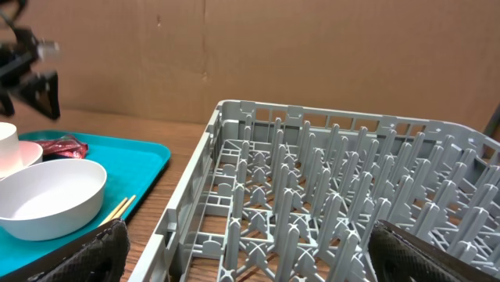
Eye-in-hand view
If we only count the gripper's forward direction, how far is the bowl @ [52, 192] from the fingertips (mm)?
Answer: 211
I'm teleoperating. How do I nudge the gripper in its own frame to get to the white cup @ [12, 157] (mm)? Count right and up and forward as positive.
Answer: [-317, -90, 223]
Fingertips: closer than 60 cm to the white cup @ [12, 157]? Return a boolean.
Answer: True
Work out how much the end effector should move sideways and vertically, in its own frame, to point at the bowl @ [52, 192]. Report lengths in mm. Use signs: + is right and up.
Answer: [-270, -138]
